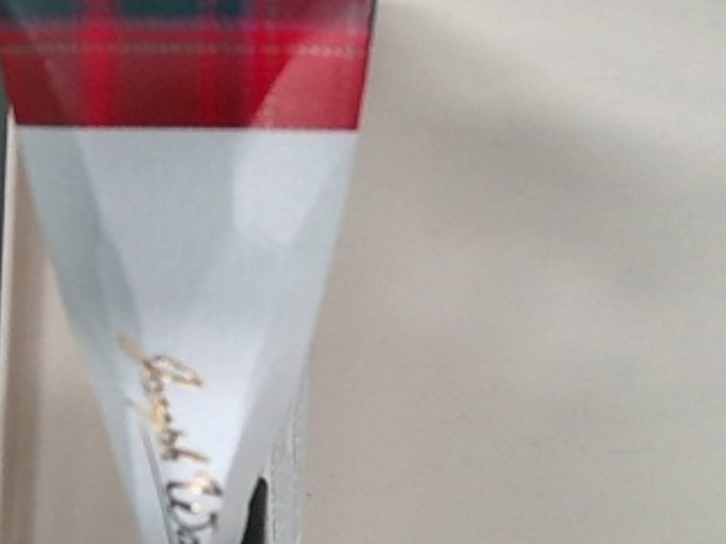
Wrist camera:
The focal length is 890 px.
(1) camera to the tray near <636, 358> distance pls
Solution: 28.4 cm.
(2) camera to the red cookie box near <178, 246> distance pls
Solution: 10.8 cm.
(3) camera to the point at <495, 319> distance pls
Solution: 27.2 cm.
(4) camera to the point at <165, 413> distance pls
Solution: 11.0 cm.
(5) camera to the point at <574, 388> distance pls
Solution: 28.4 cm.
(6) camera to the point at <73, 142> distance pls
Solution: 10.6 cm.
